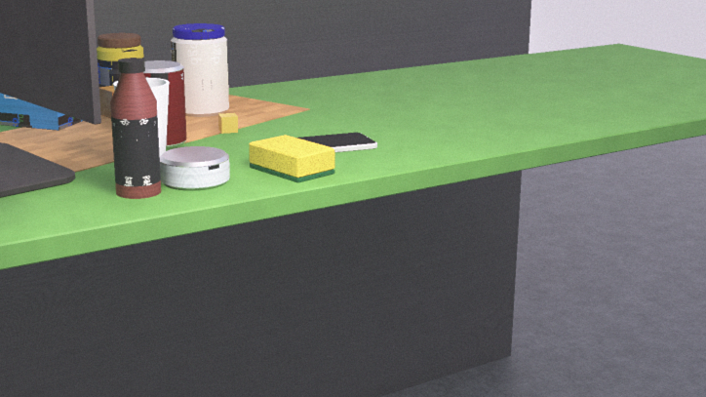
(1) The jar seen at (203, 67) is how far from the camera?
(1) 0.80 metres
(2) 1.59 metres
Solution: 2
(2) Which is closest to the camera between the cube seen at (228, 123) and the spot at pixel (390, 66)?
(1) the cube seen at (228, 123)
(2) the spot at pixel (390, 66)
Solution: 1
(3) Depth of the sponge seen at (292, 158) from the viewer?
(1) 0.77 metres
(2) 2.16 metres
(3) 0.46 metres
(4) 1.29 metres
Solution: 4
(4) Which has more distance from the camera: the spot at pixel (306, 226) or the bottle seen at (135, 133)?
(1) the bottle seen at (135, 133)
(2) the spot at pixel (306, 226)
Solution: 2
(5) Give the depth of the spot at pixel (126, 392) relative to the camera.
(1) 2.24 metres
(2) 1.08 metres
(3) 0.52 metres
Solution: 1
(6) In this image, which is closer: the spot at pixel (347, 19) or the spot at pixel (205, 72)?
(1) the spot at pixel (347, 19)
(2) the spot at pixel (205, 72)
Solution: 2
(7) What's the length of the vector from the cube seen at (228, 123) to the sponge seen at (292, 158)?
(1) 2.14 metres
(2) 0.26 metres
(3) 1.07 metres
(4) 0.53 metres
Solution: 2
